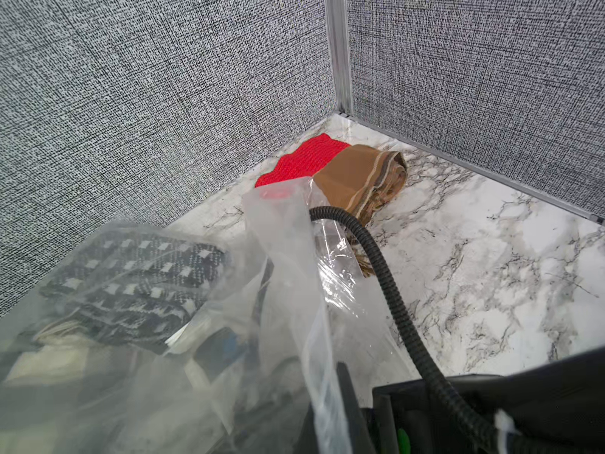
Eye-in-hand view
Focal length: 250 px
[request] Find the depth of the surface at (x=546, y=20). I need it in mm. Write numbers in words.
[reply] three hundred forty-seven millimetres
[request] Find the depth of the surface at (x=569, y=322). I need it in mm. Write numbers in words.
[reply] three hundred millimetres
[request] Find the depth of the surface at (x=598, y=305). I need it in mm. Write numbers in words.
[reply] three hundred two millimetres
